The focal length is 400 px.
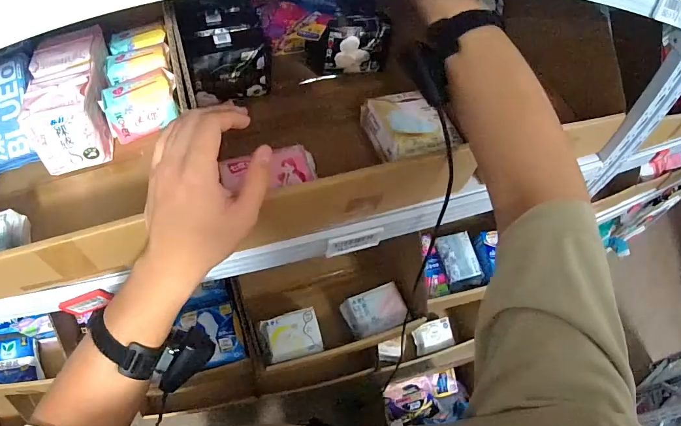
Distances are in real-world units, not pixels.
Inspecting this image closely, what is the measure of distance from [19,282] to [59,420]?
167 mm

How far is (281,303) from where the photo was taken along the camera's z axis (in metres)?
0.780

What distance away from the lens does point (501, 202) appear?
31.3 cm

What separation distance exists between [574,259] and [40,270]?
0.471 meters

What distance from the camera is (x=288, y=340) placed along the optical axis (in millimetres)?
665

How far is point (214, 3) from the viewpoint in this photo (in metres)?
0.518

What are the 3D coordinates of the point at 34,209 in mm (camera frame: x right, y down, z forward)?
(-386, -5, 405)

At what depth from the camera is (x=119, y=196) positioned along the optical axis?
44.1 cm

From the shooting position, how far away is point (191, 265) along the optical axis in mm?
295

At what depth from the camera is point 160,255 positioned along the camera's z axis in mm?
288

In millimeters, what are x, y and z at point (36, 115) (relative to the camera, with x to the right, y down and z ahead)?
(-351, -118, 363)

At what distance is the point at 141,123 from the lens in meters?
0.460

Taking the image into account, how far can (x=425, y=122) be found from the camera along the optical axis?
1.542 feet

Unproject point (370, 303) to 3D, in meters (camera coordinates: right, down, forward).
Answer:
(0.058, 0.167, 0.738)
